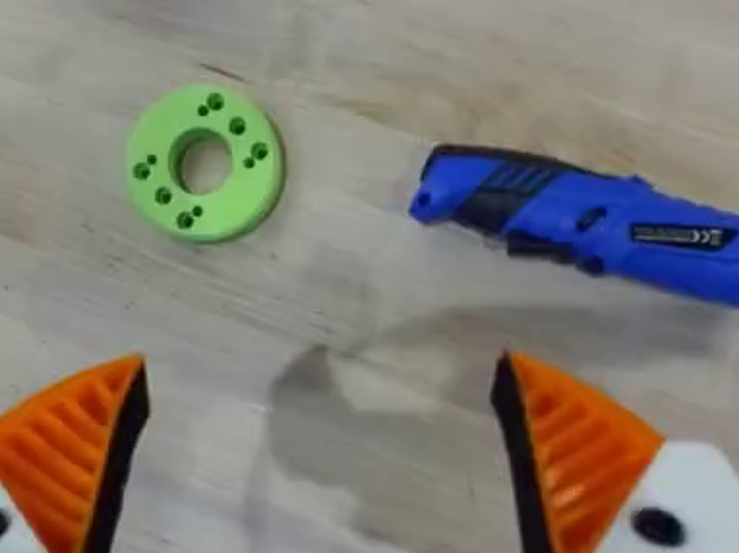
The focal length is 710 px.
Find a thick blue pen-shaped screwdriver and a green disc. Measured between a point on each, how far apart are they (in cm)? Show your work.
Thick blue pen-shaped screwdriver: at (585, 219), depth ≈ 35.2 cm
Green disc: at (198, 113), depth ≈ 40.0 cm
Offset across the image ≈ 21.1 cm
Depth offset = 40.0 − 35.2 = 4.8 cm
Distance = √(offset across the image² + depth offset²) = √(21.1² + 4.8²) = 21.6 cm
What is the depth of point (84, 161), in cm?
42.7
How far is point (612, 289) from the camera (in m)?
0.39
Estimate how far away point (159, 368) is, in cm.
42.3
